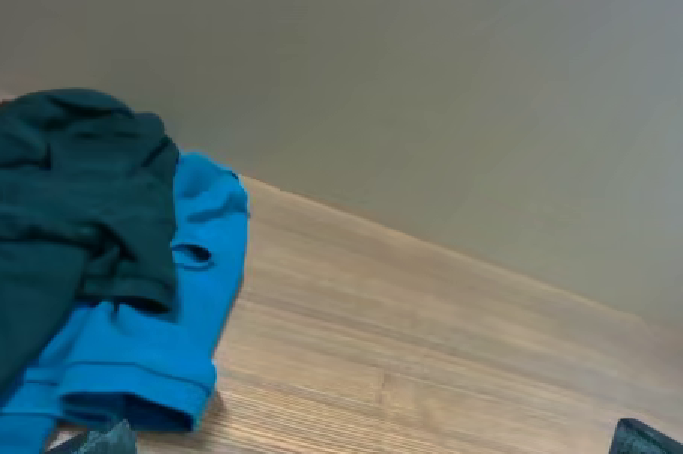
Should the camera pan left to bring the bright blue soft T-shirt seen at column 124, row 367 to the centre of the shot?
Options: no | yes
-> yes
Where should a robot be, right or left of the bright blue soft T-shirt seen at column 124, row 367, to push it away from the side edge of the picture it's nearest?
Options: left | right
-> left
